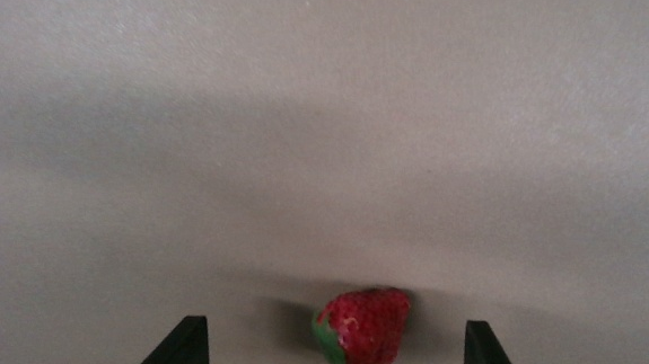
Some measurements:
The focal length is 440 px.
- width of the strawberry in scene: 3.9 centimetres
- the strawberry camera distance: 15.0 centimetres
